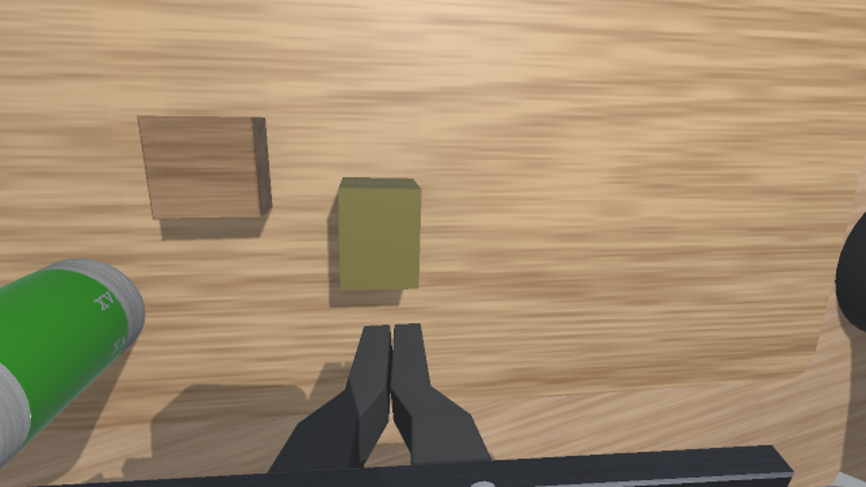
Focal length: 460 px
Input: TCP to the block at (206, 167), side/vertical/depth components? Measure in cm. Tell me briefly.
Output: Head 7cm to the left, 3cm up and 6cm forward.
Input: What is the depth gap between the gripper fingertips and the surface at (784, 229), along the approach direction only? Measure in cm. Tell me briefly.
Output: Roughly 11cm ahead of the tips.
Input: Is the surface at (784, 229) left or right of the robot hand? Tell me briefly.
Output: right
Input: How far left or right should I steer the arm to line up with the surface at (555, 8)? Measure in cm. Tell me briefly.
Output: 7cm to the right to line up with the surface at (555, 8).
Input: teleop check: sideways distance from claw to the surface at (69, 207)? Measure in cm. Tell me briefly.
Output: 13cm to the left, more or less.
